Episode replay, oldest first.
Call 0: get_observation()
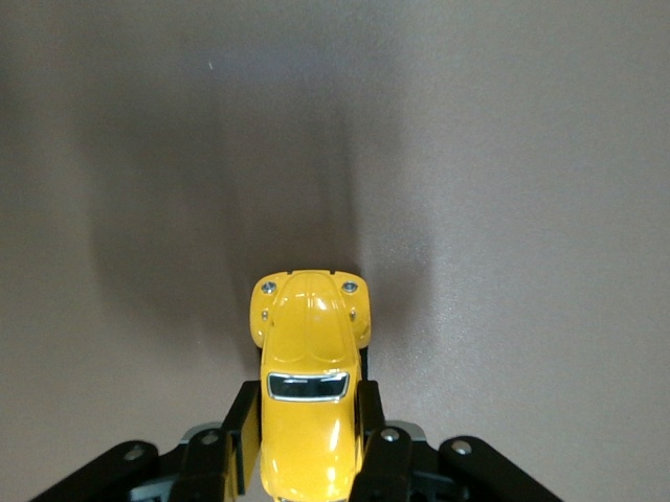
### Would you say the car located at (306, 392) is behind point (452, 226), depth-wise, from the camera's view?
Nope

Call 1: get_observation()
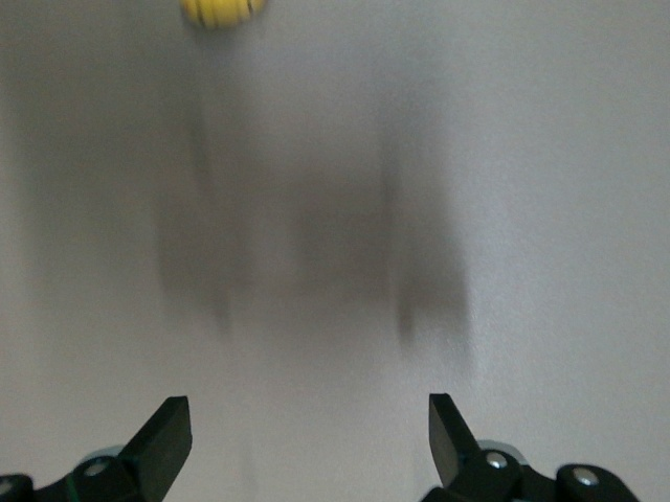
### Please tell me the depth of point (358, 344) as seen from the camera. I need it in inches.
8

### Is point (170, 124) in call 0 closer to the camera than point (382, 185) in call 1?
Yep

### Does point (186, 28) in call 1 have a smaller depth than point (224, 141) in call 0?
Nope

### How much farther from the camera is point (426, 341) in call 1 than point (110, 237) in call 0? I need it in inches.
1

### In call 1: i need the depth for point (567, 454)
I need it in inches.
8

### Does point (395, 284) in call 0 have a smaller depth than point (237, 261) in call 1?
Yep

